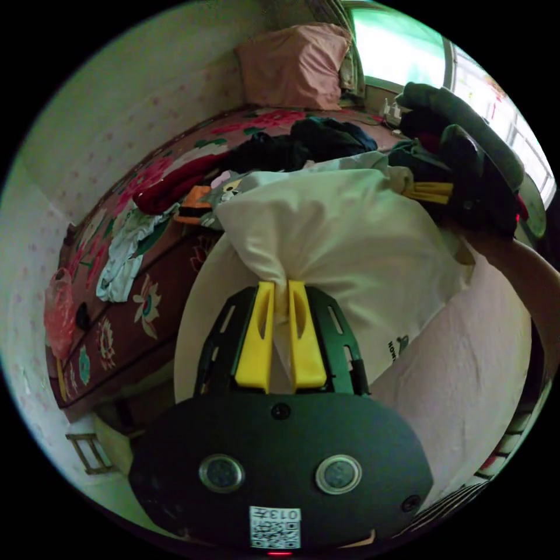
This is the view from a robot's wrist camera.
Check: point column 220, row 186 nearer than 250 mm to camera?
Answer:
No.
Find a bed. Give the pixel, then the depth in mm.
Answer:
column 146, row 292, 312 mm
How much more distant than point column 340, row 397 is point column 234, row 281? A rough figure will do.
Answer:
187 mm.
